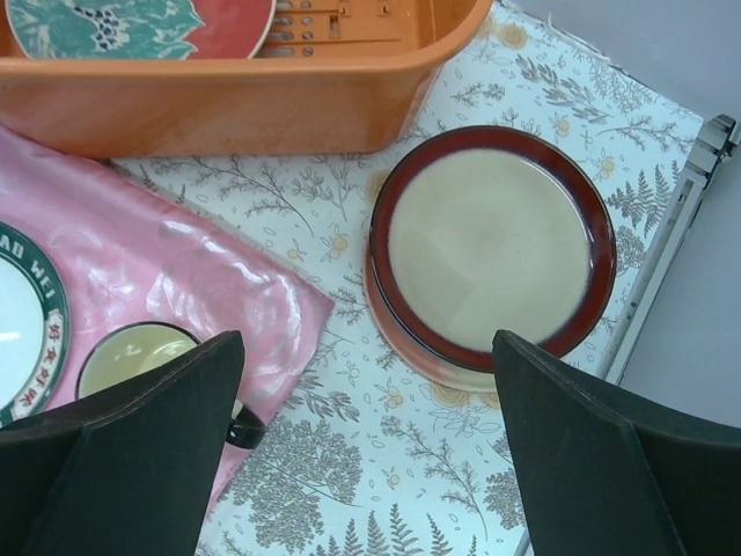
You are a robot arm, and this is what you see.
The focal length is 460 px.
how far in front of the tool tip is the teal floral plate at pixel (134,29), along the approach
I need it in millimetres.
326 mm
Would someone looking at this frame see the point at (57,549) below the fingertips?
Yes
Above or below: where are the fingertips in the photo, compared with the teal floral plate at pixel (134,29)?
Below
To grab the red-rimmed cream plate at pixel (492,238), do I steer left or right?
Right
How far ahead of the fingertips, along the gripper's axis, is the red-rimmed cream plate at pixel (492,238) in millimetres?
189 mm
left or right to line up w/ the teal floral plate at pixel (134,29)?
Left
